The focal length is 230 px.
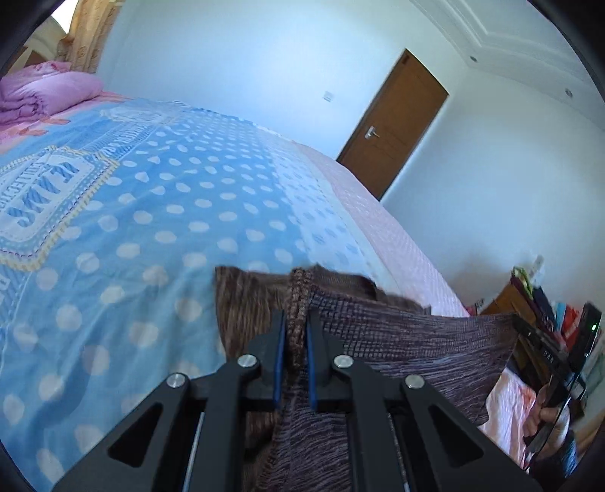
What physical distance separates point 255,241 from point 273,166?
1.321 ft

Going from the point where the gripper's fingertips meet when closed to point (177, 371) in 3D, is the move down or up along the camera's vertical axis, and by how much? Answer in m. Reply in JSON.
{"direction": "down", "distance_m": 0.064}

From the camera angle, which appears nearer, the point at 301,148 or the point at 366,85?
the point at 301,148

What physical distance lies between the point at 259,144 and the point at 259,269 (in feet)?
2.255

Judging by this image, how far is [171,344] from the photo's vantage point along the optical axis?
181 millimetres

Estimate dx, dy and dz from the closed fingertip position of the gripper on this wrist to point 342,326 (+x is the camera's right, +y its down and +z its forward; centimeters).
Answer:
(3.3, 1.3, 2.6)

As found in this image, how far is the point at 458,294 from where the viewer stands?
180.3 cm

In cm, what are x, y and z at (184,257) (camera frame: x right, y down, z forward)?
(-14.0, -0.2, 26.6)

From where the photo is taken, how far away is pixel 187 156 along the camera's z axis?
0.469 m

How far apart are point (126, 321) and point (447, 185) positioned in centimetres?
274.0

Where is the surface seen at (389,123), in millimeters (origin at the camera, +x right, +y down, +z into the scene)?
(1015, -1480, 2084)

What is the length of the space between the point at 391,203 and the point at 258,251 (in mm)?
2809

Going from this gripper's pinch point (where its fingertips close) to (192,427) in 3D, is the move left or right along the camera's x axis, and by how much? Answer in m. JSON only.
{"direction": "left", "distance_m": 0.033}

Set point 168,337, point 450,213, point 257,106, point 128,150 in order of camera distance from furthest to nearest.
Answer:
point 450,213 > point 257,106 > point 128,150 > point 168,337

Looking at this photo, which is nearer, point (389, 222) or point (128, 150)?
point (128, 150)

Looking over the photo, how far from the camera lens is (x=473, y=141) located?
173.2 centimetres

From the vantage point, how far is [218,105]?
5.407ft

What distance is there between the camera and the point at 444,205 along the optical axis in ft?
6.794

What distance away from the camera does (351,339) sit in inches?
6.13

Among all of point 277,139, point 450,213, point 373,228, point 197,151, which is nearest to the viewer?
point 197,151

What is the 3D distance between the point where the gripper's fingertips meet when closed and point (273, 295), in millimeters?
150

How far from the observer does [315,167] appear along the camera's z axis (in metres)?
0.905

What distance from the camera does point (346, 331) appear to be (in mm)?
157

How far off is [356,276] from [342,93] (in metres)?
2.217

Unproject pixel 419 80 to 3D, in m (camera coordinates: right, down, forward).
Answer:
(1.384, -2.004, 1.740)

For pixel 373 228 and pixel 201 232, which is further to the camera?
pixel 373 228

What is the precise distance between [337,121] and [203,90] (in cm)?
133.9
